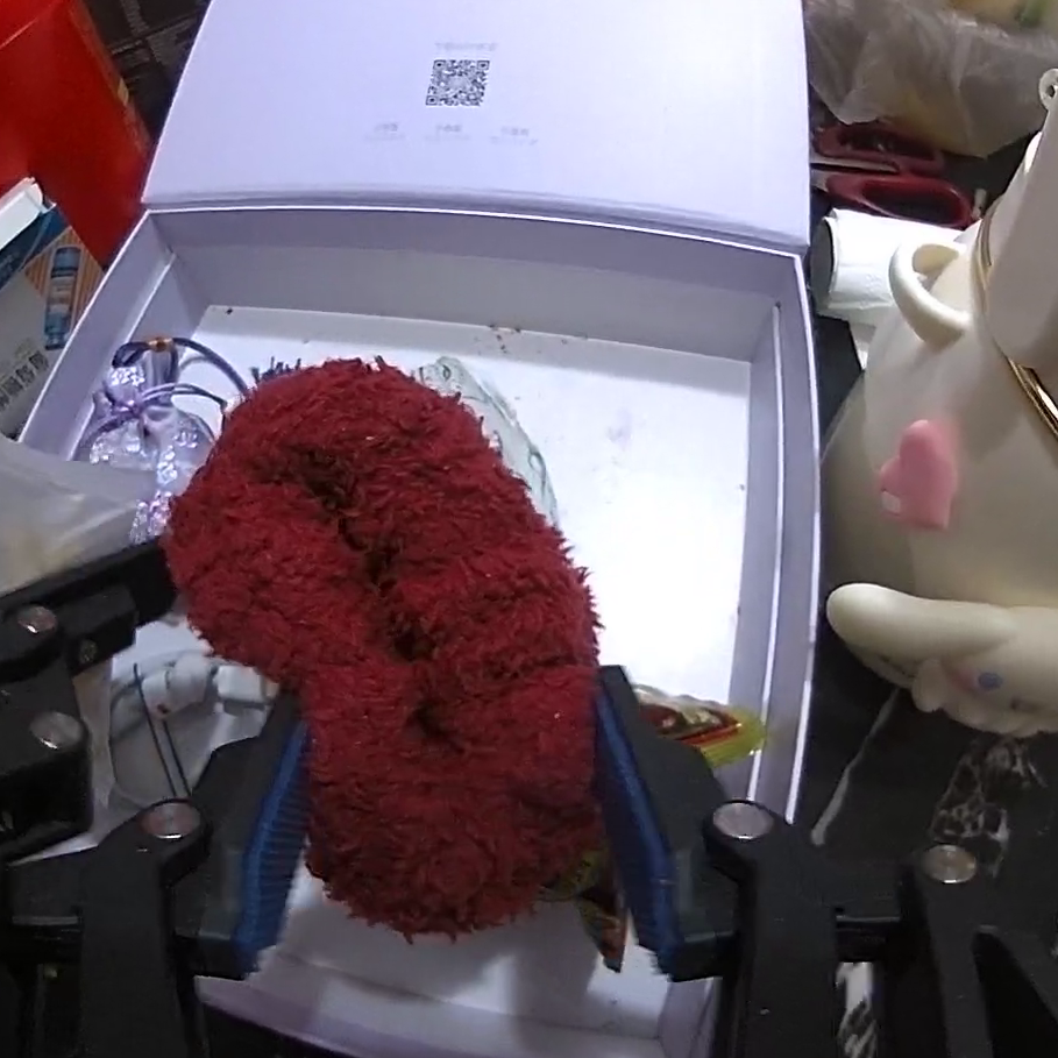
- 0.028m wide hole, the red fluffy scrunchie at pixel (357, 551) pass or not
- No.
